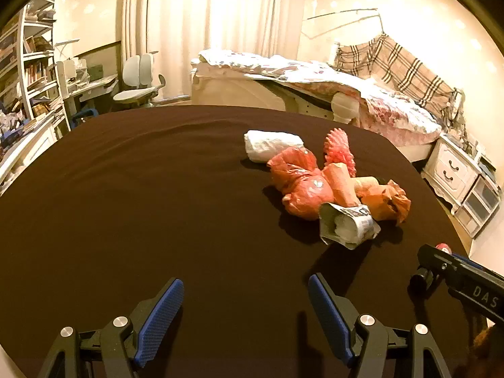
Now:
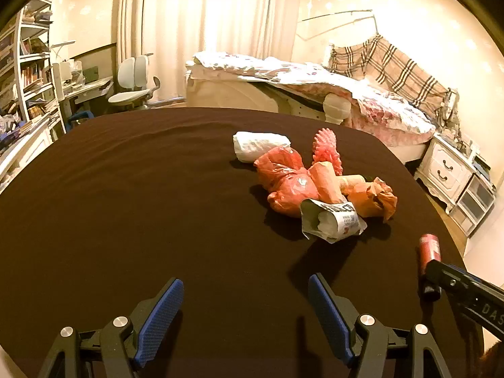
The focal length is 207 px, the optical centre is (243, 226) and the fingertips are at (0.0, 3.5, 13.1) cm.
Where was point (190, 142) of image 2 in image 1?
[198, 141]
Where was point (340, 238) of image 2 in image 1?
[359, 243]
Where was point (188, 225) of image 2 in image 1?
[199, 226]
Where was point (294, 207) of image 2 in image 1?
[311, 209]
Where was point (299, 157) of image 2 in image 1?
[313, 158]
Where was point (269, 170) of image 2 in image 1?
[283, 171]
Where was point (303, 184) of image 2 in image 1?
[319, 186]
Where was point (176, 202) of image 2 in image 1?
[187, 202]
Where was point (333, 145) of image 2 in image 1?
[346, 146]
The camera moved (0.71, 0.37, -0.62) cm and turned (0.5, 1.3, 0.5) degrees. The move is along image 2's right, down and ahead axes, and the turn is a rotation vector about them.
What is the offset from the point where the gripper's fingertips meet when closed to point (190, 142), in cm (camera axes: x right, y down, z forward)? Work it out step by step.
Same point in image 1: (198, 141)
Lens distortion: small
Without the rotation = (198, 141) rotated by (-0.5, -1.3, -0.5) degrees = (192, 143)
Disparity in x = 192 - 190 = 2 px, too small to triangulate
Estimated depth ≈ 26.8 cm
Right of the camera ≈ -7.5 cm
Down from the camera ≈ -11.8 cm
Offset = (right, down, depth) - fingertips = (-7.5, -11.8, 26.8) - (0.0, 3.5, 13.1) = (-7.5, -15.3, 13.7) cm
Is that point where the fingertips would close? no
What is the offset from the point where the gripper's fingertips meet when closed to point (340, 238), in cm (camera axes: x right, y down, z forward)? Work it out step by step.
Same point in image 1: (359, 243)
Lens distortion: too large to triangulate
Estimated depth ≈ 12.3 cm
Right of the camera ≈ 6.3 cm
Down from the camera ≈ 0.8 cm
Offset = (right, down, depth) - fingertips = (6.3, 0.8, 12.3) - (0.0, 3.5, 13.1) = (6.3, -2.7, -0.8) cm
Is that point where the fingertips would close? no
